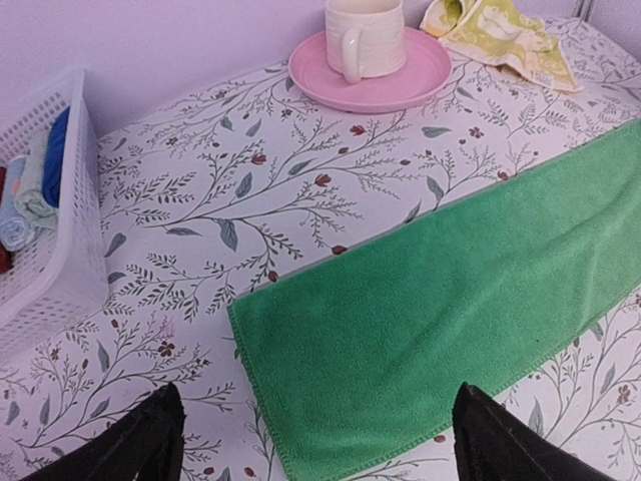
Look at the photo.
To line up with the gripper, should the green cloth @ <362, 346> travel right or left across the picture?
Left
If the pink saucer @ <399, 90> were pushed to the green cloth @ <362, 346>, would it move closer to the viewer or farther from the viewer?
Closer
Is the end effector positioned to the left of the pink saucer @ <399, 90>? Answer yes or no.
Yes
Given the pink saucer @ <399, 90>, is the green cloth @ <362, 346> down or up from it in the picture?
Down
